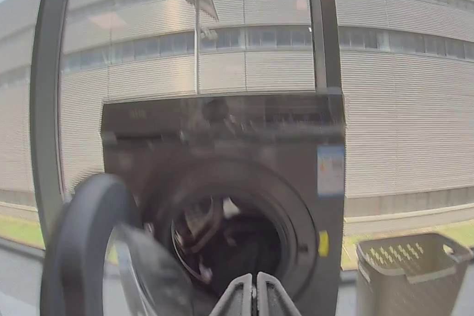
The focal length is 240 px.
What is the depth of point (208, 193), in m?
0.534
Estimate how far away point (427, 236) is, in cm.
78.5
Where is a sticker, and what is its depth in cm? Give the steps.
Pixel: (330, 157)
Edge pixels: (330, 145), (330, 196)
Span in pixels = 196 − 145 = 51 px
Actual span ≈ 11.6 cm
Distance = focal length × actual span / span in pixels = 240 × 11.6 / 51 = 54.6 cm
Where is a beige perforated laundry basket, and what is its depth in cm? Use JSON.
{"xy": [395, 307], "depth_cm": 58.0}
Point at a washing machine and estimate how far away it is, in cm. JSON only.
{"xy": [235, 182], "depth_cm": 53.2}
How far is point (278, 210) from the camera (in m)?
0.539
